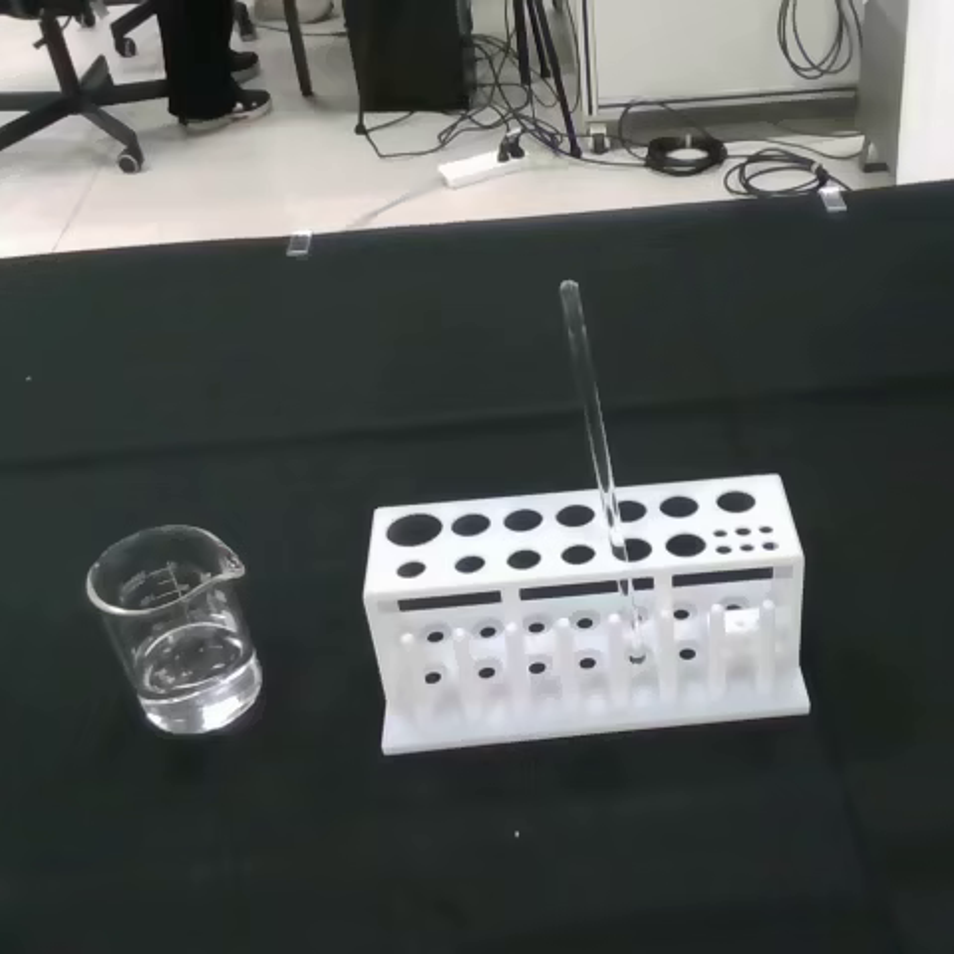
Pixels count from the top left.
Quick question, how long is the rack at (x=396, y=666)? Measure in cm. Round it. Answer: 23
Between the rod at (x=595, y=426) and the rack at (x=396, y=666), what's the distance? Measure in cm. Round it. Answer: 18
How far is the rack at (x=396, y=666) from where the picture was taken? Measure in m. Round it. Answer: 0.64
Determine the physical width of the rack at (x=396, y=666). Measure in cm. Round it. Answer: 13
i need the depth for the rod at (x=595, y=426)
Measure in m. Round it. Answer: 0.59
